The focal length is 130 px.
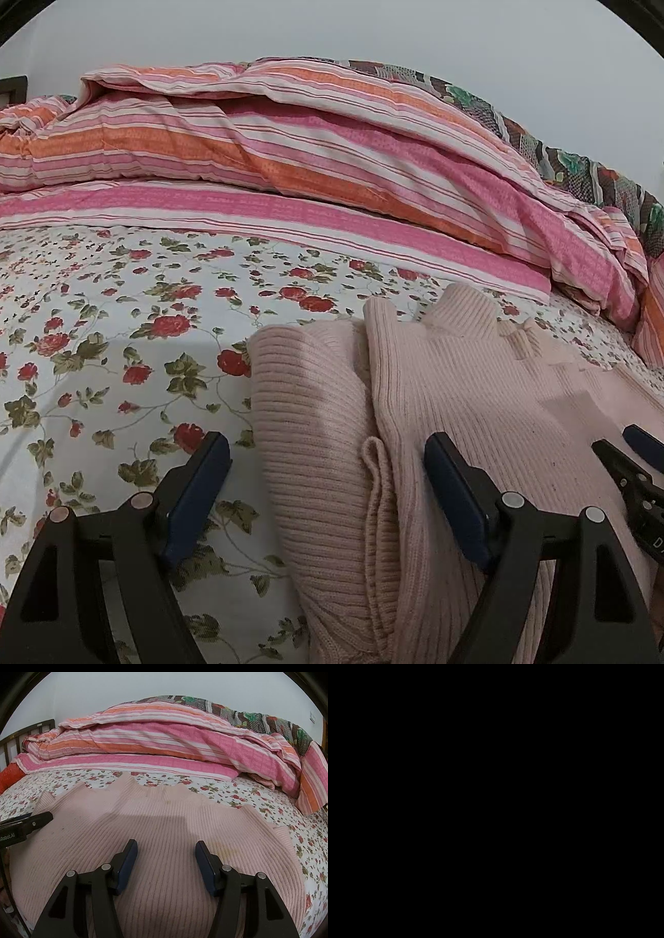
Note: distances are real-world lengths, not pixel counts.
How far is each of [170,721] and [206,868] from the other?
381mm

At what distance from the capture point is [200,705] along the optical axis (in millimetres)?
359

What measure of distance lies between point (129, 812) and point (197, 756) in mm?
299

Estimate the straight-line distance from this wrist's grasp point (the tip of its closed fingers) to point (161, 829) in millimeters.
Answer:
21

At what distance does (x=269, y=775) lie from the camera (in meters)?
0.311

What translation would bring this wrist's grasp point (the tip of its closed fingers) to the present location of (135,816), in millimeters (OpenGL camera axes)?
(-39, 30, -23)

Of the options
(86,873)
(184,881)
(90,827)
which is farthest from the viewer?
(90,827)

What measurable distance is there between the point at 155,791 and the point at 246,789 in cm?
25.9

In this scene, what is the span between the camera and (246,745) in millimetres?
300

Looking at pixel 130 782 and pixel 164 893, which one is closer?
pixel 164 893

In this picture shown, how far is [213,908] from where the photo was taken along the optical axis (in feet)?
0.229

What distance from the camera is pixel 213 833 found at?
0.138 metres

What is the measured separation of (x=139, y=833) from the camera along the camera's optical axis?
13.1 centimetres

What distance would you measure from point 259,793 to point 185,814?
27.8cm

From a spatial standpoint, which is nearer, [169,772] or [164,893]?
[164,893]

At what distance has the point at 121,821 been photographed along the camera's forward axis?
0.467 feet

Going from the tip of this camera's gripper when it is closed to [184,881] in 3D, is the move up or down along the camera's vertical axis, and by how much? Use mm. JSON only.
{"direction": "down", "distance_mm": 22}

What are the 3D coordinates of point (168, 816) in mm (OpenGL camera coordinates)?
(3, -6, -160)

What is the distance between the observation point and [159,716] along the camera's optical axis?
0.300m

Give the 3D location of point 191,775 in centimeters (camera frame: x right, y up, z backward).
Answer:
(6.6, 9.2, -31.6)

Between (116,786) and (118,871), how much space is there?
168 millimetres

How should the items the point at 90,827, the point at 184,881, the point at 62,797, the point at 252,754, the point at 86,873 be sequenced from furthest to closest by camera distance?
1. the point at 252,754
2. the point at 62,797
3. the point at 90,827
4. the point at 184,881
5. the point at 86,873

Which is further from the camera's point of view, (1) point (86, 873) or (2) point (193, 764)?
(2) point (193, 764)

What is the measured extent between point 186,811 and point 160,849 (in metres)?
0.074

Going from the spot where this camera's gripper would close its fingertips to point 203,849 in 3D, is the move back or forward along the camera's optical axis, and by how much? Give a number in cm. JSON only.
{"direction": "back", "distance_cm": 3.0}

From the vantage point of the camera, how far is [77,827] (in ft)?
0.402

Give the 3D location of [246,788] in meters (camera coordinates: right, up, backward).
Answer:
(0.228, 0.066, -0.301)
